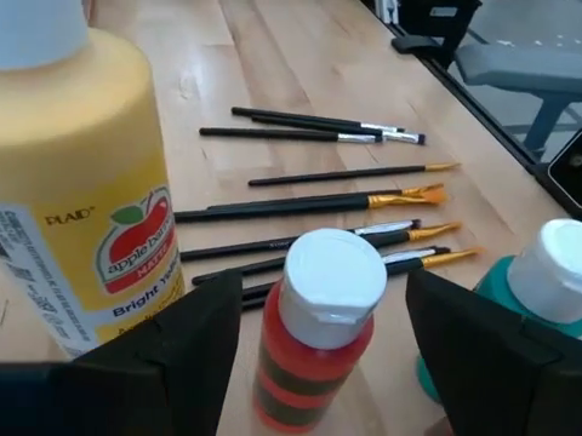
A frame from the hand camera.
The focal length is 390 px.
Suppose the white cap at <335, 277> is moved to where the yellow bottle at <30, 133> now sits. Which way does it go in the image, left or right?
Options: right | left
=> left
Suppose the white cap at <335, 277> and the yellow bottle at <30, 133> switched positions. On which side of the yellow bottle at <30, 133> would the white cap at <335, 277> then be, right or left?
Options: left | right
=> left
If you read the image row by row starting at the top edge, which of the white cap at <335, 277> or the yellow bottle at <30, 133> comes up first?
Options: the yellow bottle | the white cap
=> the yellow bottle
